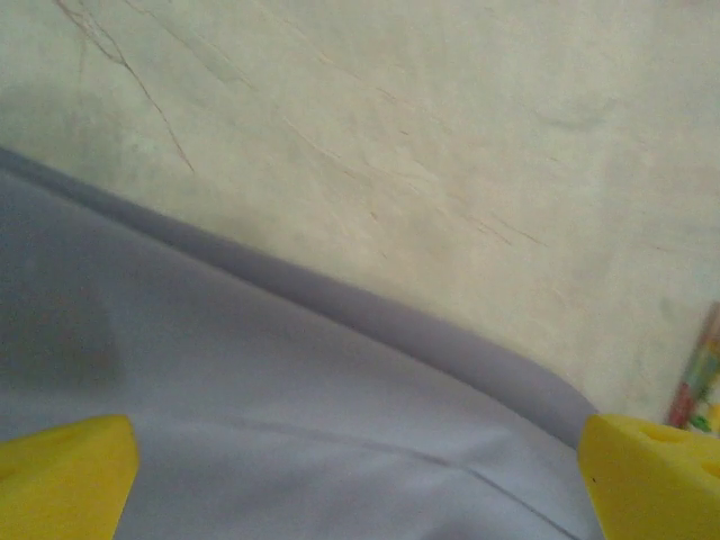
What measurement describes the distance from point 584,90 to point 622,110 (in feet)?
0.12

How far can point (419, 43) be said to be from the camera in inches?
5.69

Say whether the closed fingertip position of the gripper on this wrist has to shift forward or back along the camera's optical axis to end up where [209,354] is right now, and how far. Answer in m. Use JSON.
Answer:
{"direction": "forward", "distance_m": 0.027}

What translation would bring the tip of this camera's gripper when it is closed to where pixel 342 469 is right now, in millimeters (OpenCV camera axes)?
(-5, 37, 68)

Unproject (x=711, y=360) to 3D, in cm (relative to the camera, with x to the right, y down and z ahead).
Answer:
(28.4, 7.1, 34.7)

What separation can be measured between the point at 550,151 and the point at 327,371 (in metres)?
0.14

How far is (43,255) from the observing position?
0.324ft

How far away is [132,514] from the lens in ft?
0.40

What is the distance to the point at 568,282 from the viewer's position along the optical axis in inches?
8.97

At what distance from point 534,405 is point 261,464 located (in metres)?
0.16

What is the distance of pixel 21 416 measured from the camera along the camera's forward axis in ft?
0.34

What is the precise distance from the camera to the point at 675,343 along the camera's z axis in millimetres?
330

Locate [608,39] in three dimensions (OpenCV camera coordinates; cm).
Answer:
(11.6, -10.6, 19.9)

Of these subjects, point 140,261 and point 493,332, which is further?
point 493,332

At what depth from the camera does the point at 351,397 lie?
149mm

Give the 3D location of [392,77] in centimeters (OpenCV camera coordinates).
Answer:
(1.2, -6.3, 14.2)

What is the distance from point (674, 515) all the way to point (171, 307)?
0.11m

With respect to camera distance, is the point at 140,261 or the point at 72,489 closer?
the point at 72,489

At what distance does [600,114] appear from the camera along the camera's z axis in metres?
0.21

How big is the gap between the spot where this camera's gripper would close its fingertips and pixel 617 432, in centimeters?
5.0

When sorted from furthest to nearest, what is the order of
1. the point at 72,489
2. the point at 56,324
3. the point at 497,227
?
the point at 497,227 → the point at 56,324 → the point at 72,489

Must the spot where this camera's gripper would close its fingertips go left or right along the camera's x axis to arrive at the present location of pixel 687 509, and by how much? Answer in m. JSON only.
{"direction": "right", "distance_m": 0.049}

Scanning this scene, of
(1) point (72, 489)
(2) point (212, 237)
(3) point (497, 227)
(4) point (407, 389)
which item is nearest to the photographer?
(1) point (72, 489)

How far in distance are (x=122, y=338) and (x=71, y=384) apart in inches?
0.62

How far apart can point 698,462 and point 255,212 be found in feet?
0.37

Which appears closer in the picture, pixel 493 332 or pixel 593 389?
pixel 493 332

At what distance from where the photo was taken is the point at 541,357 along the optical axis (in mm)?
230
